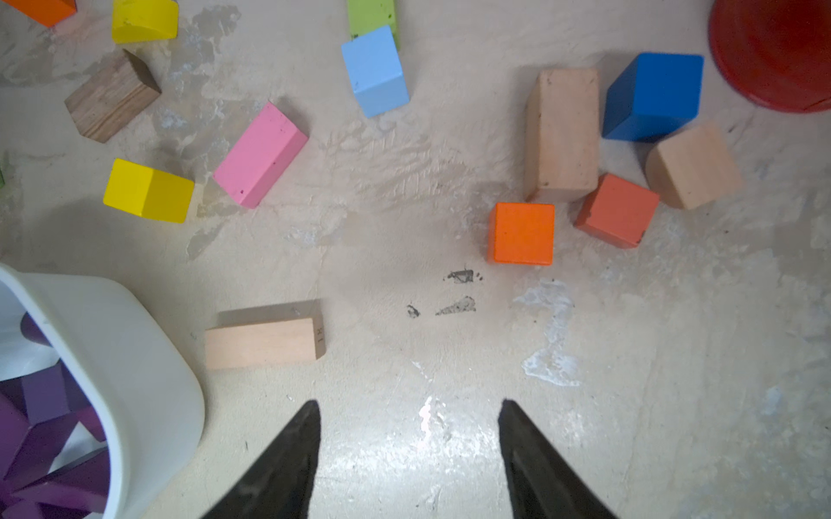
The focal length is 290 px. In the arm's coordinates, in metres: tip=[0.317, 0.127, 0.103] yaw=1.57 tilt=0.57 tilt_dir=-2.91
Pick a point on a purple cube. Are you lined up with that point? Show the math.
Purple cube: pixel (76, 487)
Going straight down, the gripper lands at: (433, 357)
Error right in the image: about -0.218 m
Error up in the image: about -0.075 m
Image right, in the arm's axes = (cos(yaw), sin(yaw)) = (cos(1.57), sin(1.57)) = (0.001, 1.000)
Image up, in the arm's axes = (-sin(yaw), cos(yaw)) = (-1.000, 0.001)
Move = error right * image right + error up * image up = -0.218 * (0.001, 1.000) + (-0.075) * (-1.000, 0.001) = (0.075, -0.218) m
New position = tip + move = (0.317, 0.127) + (0.075, -0.218) = (0.392, -0.091) m
Length of the move = sqrt(0.075^2 + (-0.218)^2) = 0.231 m
Lined up (within 0.02 m)? 0.231 >= 0.02, so no
